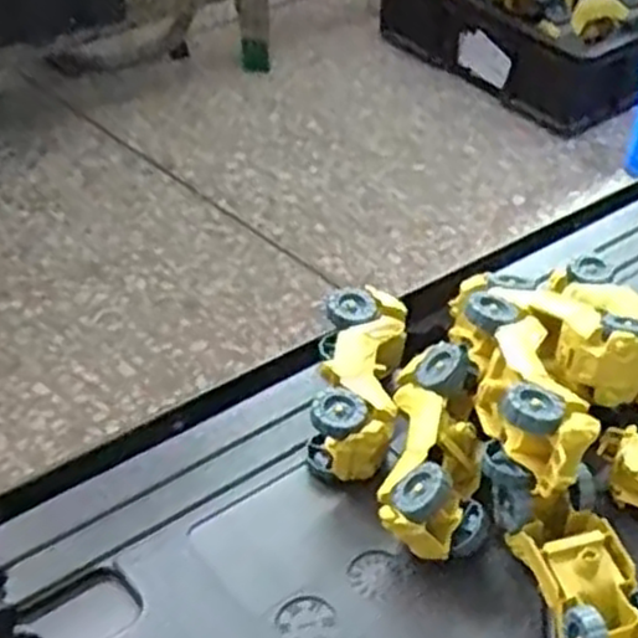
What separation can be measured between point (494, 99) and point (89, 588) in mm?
1001

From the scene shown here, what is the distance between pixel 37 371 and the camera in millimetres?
932

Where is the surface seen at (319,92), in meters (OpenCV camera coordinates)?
(0.009, -0.320, 1.365)

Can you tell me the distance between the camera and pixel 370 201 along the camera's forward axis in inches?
44.72

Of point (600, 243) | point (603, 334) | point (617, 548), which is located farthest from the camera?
point (600, 243)

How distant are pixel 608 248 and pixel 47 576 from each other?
57.9 cm

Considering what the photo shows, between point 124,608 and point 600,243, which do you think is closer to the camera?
point 124,608

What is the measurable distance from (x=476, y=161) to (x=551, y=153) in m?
0.111

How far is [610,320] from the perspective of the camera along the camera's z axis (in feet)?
2.013

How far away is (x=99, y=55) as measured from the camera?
137.4 cm

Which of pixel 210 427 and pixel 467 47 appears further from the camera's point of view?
pixel 467 47

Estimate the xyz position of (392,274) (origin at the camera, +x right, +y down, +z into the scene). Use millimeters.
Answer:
(88, -47, 1023)

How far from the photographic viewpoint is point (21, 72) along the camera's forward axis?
1331 millimetres

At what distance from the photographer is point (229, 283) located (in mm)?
1030

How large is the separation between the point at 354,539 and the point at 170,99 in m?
0.932

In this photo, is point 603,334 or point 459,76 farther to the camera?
point 459,76

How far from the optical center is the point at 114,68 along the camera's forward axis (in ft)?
4.664

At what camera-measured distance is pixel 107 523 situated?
2.003ft

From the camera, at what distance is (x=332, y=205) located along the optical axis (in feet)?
3.740

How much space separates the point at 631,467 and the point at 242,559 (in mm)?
276

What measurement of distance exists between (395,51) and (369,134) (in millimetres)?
238

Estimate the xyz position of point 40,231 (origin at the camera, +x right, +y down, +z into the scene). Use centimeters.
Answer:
(-32.2, -9.3, 112.3)

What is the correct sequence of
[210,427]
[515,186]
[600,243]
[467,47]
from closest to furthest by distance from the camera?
[210,427] < [600,243] < [515,186] < [467,47]
